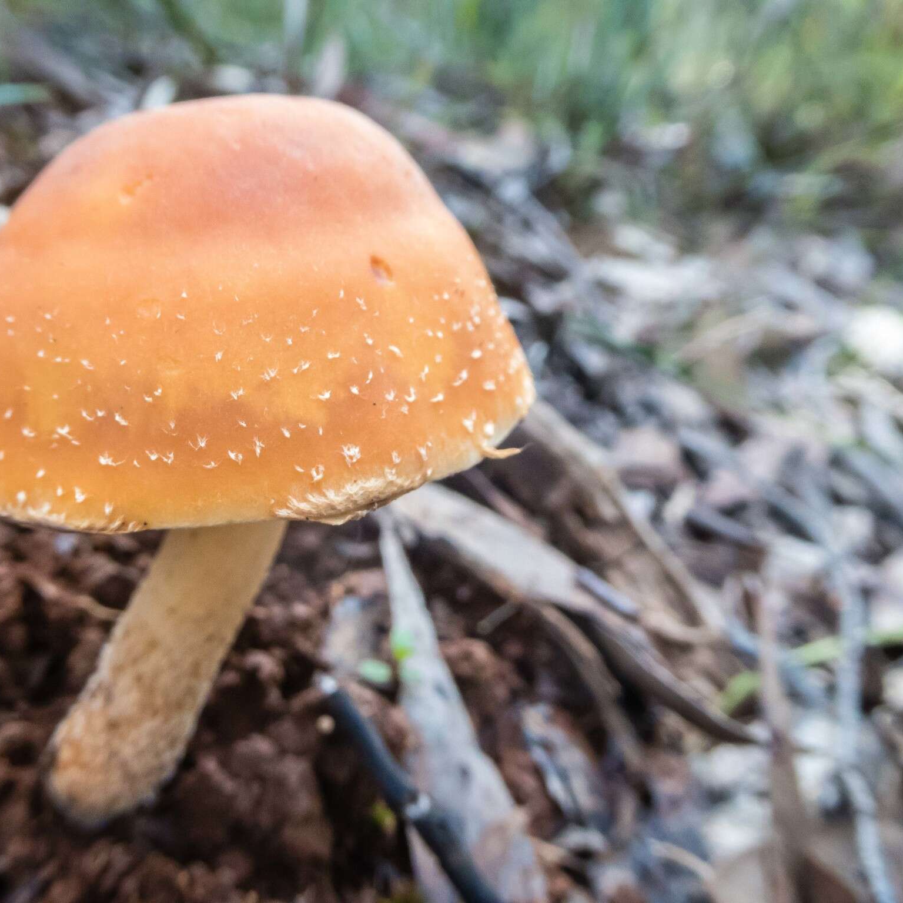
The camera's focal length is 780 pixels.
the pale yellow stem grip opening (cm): 1.4
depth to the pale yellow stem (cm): 9.5
